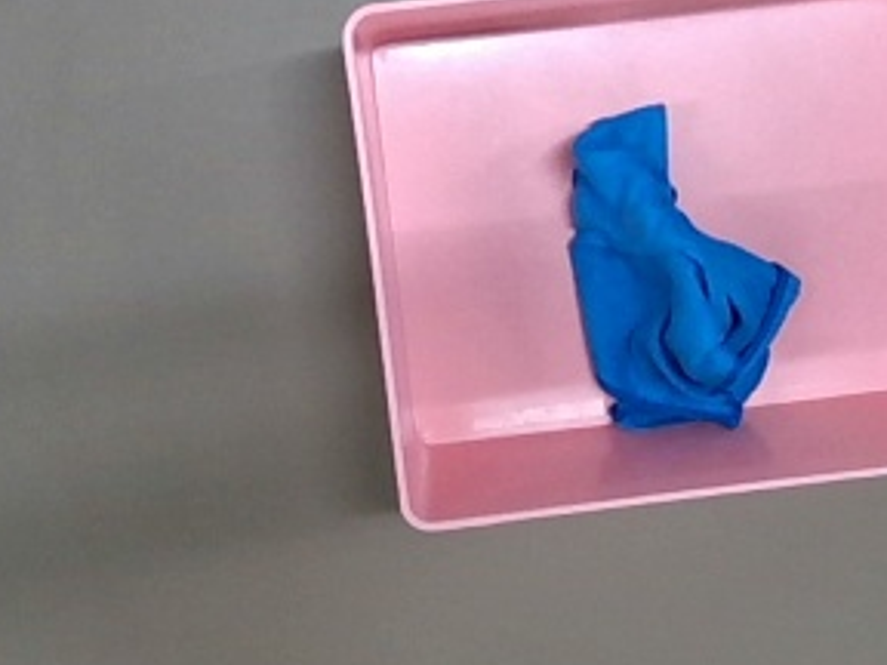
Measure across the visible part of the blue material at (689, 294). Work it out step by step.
Real size ≈ 16.3 cm
Edge pixels: (648, 109), (718, 422)
Size in the image = sqrt((718 - 648)^2 + (422 - 109)^2) = 321 px
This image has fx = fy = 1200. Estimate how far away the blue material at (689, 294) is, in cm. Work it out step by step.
Distance = focal length * real size / size in the image = 1200 * 16.3 / 321 = 60.9 cm
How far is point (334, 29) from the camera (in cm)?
60.4
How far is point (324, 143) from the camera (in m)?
0.61
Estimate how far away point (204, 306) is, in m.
0.62
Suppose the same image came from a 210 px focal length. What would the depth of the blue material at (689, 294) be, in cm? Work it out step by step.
Distance = focal length * real size / size in the image = 210 * 16.3 / 321 = 10.7 cm
